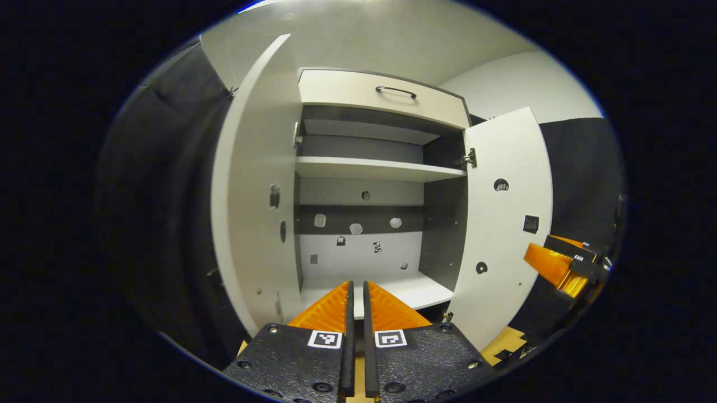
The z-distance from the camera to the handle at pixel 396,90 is 308mm.
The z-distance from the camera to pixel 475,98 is 821mm.
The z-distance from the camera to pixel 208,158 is 568mm.
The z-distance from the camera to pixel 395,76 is 306mm.
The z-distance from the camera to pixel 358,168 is 366mm.
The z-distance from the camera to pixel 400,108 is 309mm.
